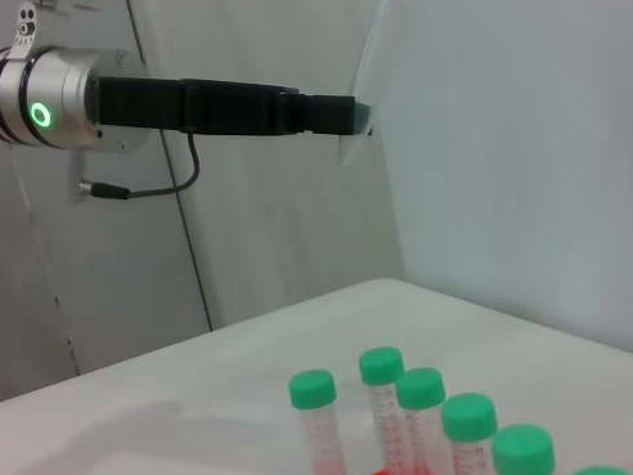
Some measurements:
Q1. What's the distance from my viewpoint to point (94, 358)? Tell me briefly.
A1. 2.24m.

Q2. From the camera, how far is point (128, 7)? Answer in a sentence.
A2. It's about 2.12m away.

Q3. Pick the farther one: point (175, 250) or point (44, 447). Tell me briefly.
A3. Probably point (175, 250).

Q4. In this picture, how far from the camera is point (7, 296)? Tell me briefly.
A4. Somewhere near 2.13m.

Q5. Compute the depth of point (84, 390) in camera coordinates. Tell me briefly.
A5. Depth: 0.75m.

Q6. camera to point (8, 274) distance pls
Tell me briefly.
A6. Maybe 2.12m.

